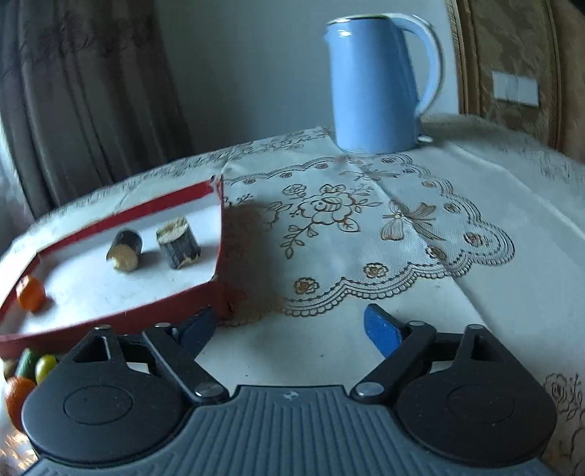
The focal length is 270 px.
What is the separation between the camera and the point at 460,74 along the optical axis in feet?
1.935

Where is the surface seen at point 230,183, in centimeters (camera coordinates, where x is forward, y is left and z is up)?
(38.9, 8.6, 8.8)

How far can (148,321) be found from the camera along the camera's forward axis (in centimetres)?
15.8

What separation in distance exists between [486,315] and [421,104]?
341 mm

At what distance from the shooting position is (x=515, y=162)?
1.005ft

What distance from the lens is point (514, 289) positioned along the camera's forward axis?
0.143m

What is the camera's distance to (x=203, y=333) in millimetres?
114

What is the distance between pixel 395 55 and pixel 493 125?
1.264ft

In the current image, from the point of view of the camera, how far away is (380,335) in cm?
11.2

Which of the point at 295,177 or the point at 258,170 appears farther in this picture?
the point at 258,170

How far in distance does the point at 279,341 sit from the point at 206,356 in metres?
0.047

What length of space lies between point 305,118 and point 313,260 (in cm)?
97.0

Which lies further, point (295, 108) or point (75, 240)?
point (295, 108)

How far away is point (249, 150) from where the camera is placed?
531mm

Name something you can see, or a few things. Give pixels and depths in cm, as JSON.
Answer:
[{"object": "blue kettle", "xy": [377, 84], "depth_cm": 34.2}, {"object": "embroidered tablecloth", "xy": [366, 227], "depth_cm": 23.6}]

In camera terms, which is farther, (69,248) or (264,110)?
(264,110)

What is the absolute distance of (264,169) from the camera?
0.408m

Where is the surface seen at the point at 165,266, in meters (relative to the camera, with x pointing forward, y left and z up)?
(0.240, 0.118, -0.022)
